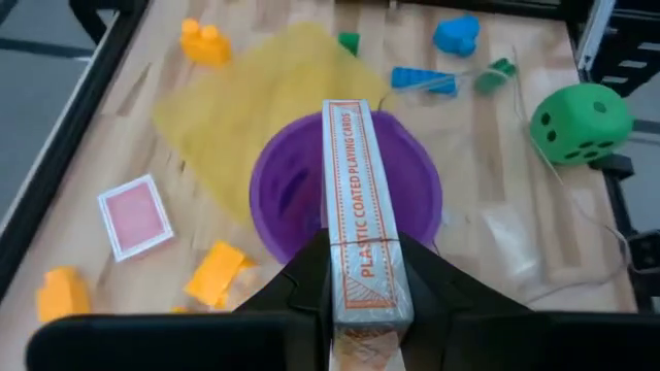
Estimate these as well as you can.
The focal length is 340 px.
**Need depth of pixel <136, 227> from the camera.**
It's about 0.390 meters away.

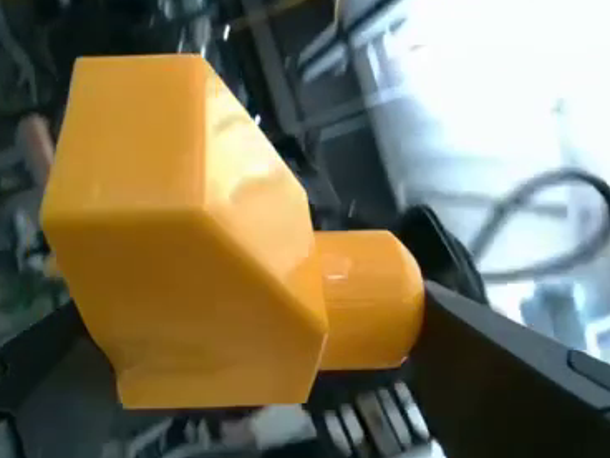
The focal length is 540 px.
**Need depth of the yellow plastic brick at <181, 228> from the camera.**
It's about 0.066 meters away.

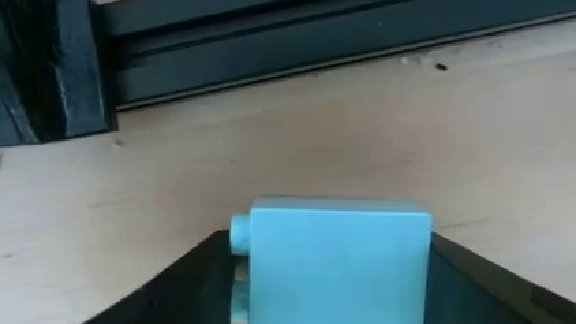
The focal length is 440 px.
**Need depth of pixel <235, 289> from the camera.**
It's about 0.095 meters away.

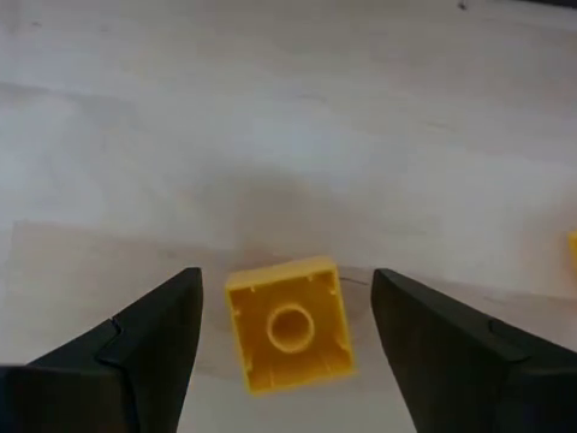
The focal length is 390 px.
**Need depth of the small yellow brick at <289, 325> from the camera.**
It's about 0.112 meters away.

